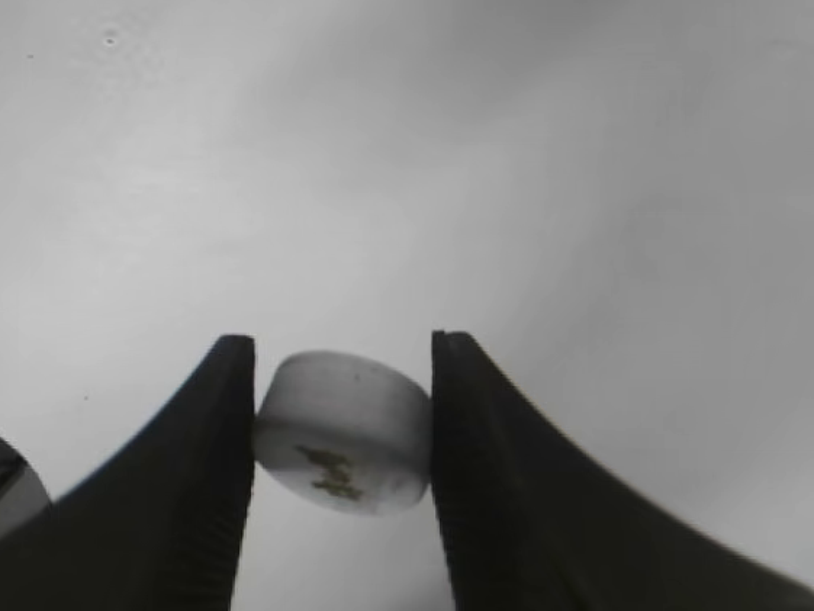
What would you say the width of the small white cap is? Around 2.7 cm, I'd say.
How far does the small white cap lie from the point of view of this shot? The small white cap sits about 10.2 cm away.
